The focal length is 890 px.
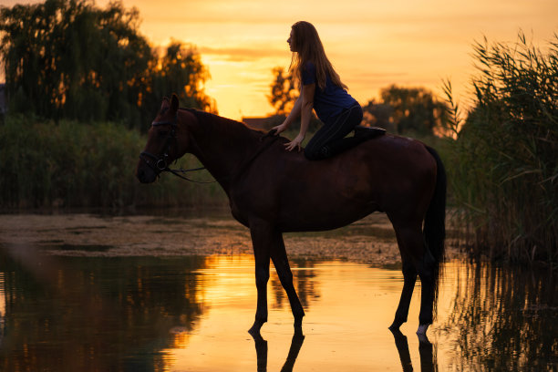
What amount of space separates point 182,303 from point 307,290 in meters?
1.55

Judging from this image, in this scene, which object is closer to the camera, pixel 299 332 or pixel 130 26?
pixel 299 332

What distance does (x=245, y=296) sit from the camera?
938 cm

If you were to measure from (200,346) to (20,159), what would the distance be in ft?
67.2

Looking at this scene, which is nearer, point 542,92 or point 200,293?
point 200,293

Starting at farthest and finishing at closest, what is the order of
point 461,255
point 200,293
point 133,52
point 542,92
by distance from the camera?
point 133,52, point 461,255, point 542,92, point 200,293

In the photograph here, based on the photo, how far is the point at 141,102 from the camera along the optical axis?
40.4 m

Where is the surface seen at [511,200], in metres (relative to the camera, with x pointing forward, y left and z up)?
(12.22, -3.19, -0.19)

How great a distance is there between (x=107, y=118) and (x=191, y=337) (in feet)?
106

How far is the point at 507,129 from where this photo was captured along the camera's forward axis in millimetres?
11789

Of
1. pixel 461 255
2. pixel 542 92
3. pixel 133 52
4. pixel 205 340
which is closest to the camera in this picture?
pixel 205 340

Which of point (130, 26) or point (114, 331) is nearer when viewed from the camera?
point (114, 331)

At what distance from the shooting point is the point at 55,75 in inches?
1448

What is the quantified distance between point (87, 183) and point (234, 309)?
18902 millimetres

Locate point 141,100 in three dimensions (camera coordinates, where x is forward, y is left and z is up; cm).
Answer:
(4047, 624, 388)

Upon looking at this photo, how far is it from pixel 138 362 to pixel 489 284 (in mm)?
5407

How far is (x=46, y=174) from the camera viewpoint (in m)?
25.8

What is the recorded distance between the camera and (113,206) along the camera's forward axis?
26469 millimetres

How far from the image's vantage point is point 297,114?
26.2 ft

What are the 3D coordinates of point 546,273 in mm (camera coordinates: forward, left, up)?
(11312, -3402, -1118)

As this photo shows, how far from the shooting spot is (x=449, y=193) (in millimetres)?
22391

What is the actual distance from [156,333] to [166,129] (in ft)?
5.68

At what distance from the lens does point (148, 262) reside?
42.1 ft
